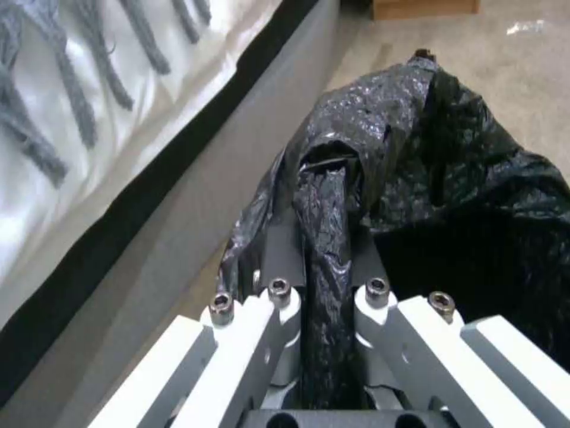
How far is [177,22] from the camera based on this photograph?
1.192 feet

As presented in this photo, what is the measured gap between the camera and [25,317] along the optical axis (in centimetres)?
31.3

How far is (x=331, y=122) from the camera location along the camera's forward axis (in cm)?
11.4

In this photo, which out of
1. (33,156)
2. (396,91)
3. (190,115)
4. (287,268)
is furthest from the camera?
(190,115)

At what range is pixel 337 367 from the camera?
3.78 inches

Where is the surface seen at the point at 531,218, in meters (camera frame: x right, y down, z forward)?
(0.155, 0.001, 0.181)

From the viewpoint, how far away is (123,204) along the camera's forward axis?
1.299ft

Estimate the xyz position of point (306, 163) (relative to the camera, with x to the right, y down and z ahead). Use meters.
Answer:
(0.008, -0.015, 0.110)

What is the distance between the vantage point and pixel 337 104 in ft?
0.40

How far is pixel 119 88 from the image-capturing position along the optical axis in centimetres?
31.4

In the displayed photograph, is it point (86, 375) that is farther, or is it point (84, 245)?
point (86, 375)

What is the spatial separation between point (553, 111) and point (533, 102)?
0.05 metres

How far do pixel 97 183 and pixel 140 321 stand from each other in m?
0.26

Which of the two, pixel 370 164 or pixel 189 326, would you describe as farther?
pixel 370 164

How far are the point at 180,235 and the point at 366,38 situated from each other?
1.00 m

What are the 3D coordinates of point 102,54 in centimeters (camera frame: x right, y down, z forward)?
(-19.0, -12.6, 29.9)

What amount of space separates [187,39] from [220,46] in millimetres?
68

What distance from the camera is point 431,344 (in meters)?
0.07

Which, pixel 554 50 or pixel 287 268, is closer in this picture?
pixel 287 268

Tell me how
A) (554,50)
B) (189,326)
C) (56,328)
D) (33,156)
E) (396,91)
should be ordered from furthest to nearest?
(554,50), (56,328), (33,156), (396,91), (189,326)

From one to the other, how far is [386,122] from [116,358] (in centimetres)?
55.3

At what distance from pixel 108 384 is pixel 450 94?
1.937ft

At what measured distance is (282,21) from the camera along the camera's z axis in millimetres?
723
